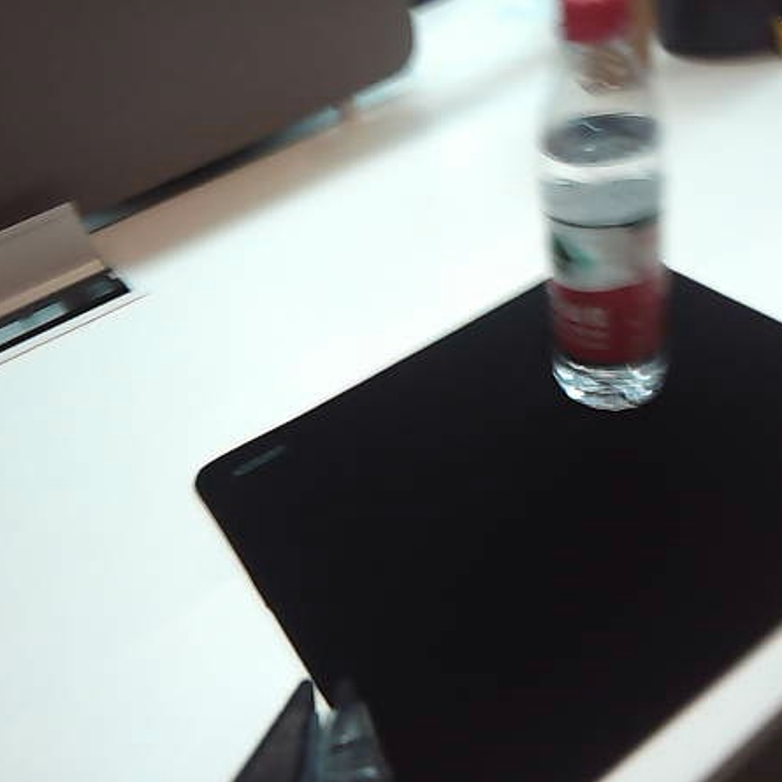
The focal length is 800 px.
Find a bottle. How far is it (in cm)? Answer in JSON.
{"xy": [601, 188], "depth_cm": 39.0}
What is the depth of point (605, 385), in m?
0.468
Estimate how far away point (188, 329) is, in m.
0.628
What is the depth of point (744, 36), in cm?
80.6
